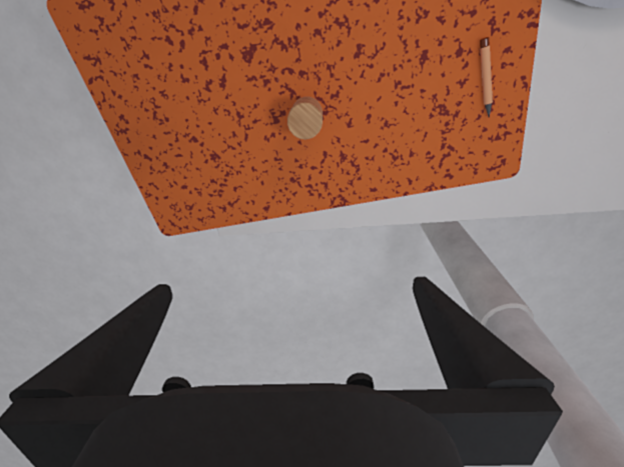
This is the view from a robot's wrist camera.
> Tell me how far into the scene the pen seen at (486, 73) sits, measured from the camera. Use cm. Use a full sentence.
The pen seen at (486, 73) has a depth from the camera of 37.1 centimeters.
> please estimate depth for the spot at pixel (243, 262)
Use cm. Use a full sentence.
Along the camera's viewing axis, the spot at pixel (243, 262) is 129.5 centimeters out.
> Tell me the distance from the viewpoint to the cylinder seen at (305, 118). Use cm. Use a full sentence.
The cylinder seen at (305, 118) sits 35.1 centimeters from the camera.
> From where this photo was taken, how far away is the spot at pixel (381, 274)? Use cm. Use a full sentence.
Along the camera's viewing axis, the spot at pixel (381, 274) is 130.5 centimeters out.
